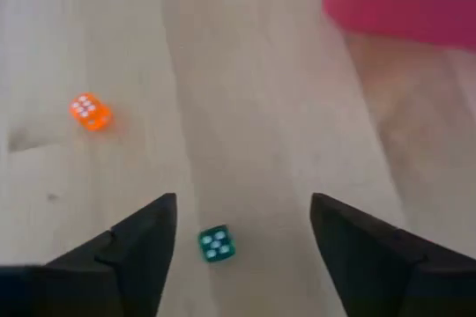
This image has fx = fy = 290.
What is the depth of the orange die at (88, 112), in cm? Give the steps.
True size ~ 1.4 cm
Edge pixels: (80, 123), (99, 101)
Size in the image = sqrt((99 - 80)**2 + (123 - 101)**2) = 29 px
Distance = focal length * true size / size in the image = 290 * 1.4 / 29 = 14.0 cm
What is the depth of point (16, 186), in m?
0.145
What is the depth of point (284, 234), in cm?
13.1
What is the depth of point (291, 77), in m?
0.148
